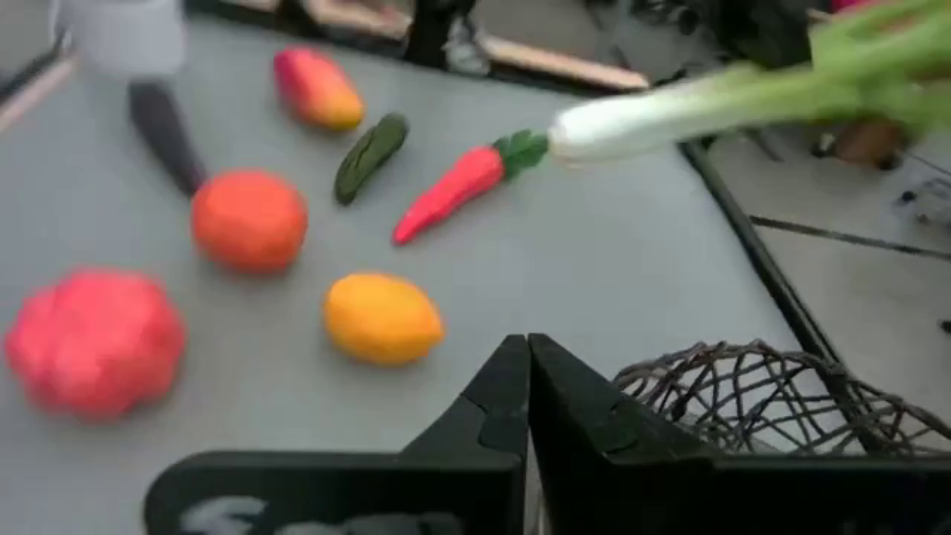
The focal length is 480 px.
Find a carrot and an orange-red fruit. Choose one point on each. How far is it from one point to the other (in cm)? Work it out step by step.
Carrot: pixel (494, 164), depth: about 46.1 cm
Orange-red fruit: pixel (248, 207), depth: about 31.0 cm
Offset across the image: about 17.5 cm
Depth offset = 46.1 - 31.0 = 15.1 cm
Straight-line distance = sqrt(offset across the image^2 + depth offset^2) = sqrt(17.5^2 + 15.1^2) = 23.1 cm
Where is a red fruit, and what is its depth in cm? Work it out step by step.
Position in the image: (94, 344)
Opposite edges: (66, 279), (126, 411)
Apparent size = sqrt((126 - 66)^2 + (411 - 279)^2) = 145 px
Real size: about 7.6 cm
Distance from the camera = focal length * real size / apparent size = 480 * 7.6 / 145 = 25.2 cm
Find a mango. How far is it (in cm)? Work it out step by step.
Position in the image: (318, 94)
Opposite edges: (280, 53), (354, 128)
Apparent size = sqrt((354 - 280)^2 + (128 - 53)^2) = 105 px
Real size: about 10.6 cm
Distance from the camera = focal length * real size / apparent size = 480 * 10.6 / 105 = 48.5 cm
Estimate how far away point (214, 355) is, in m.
0.30
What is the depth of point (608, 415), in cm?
6.7
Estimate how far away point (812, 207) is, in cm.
244.9
